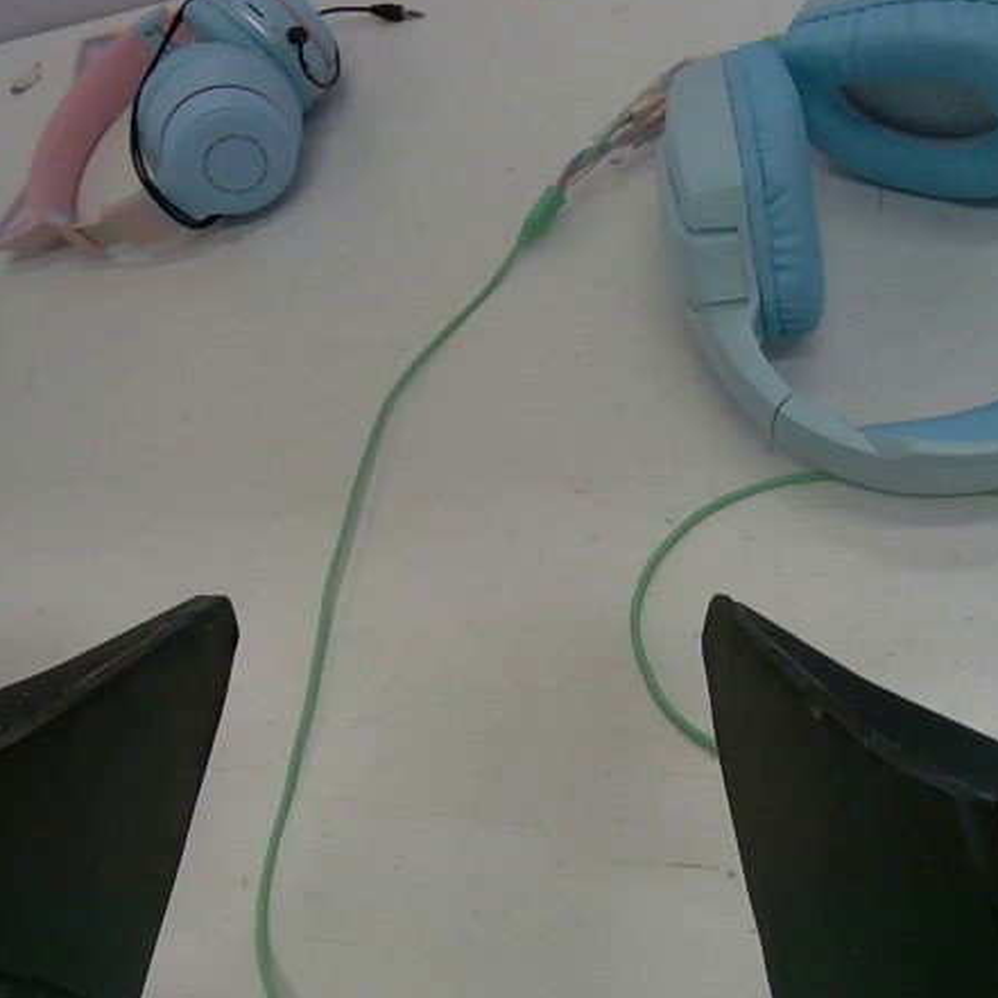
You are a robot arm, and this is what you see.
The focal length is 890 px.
Question: If this photo were mirrored top-to-bottom, would the blue earcup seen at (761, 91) appear on the left or right of the light blue over-ear headphones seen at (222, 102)?
Answer: right

Question: Would the left arm have the shorter reach to the blue earcup, if arms stood at the photo's left and right edges?
Answer: no

Question: Moving the light blue over-ear headphones which way, right or left, would make it less off-centre in the picture?
Answer: right

